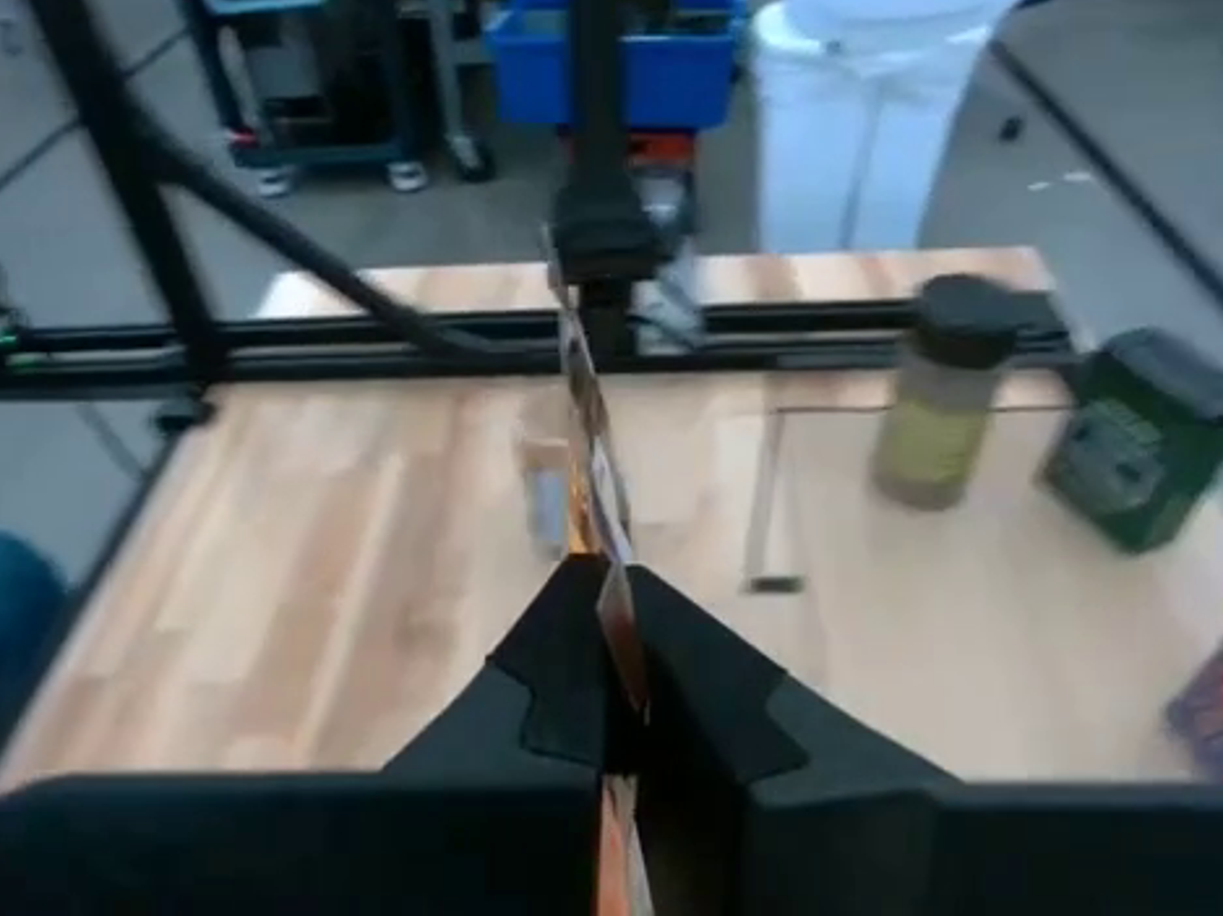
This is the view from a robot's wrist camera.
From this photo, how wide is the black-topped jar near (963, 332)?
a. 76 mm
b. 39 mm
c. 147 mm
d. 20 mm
b.
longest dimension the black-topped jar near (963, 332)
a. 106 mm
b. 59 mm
a.
